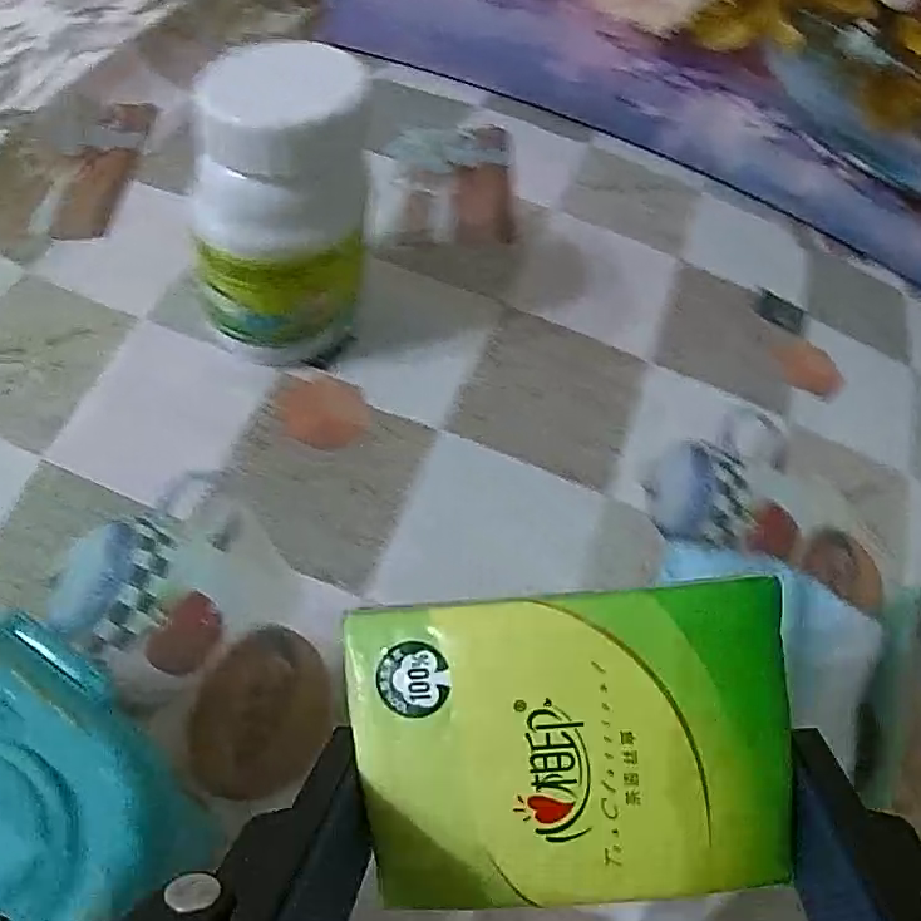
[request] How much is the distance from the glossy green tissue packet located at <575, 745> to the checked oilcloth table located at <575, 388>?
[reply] ~19.9 cm.
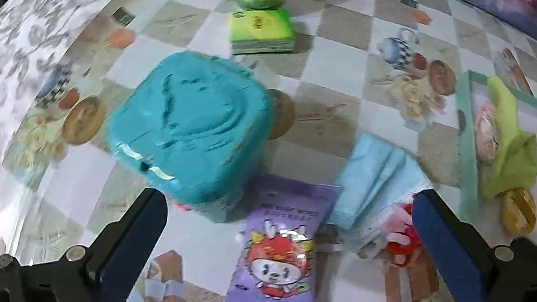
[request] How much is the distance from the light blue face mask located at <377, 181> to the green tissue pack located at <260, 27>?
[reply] ~17.8 cm.
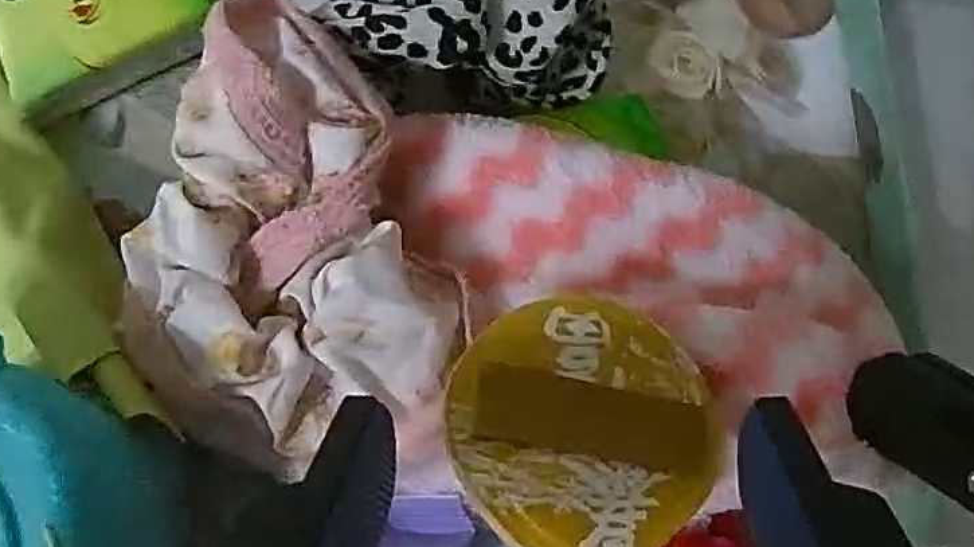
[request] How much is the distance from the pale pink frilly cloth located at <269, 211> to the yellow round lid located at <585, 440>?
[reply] ~7.8 cm.
